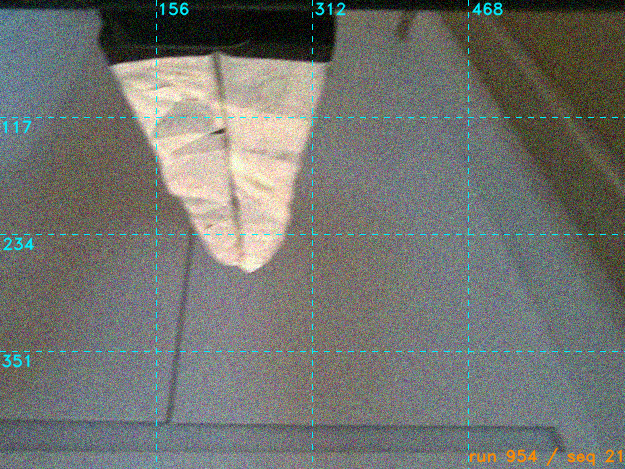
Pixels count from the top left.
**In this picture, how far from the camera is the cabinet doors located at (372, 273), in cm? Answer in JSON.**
{"result_cm": 57.4}

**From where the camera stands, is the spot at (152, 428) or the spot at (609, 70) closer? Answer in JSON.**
{"result": "spot at (152, 428)"}

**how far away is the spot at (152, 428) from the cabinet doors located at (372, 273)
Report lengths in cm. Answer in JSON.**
{"result_cm": 32.3}

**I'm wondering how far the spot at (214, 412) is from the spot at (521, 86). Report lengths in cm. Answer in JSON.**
{"result_cm": 61.9}

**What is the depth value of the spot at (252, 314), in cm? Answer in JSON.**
{"result_cm": 50.3}

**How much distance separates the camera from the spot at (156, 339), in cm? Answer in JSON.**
{"result_cm": 46.7}

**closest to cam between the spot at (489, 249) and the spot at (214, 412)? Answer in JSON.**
{"result": "spot at (214, 412)"}

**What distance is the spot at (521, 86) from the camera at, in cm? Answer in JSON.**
{"result_cm": 65.1}

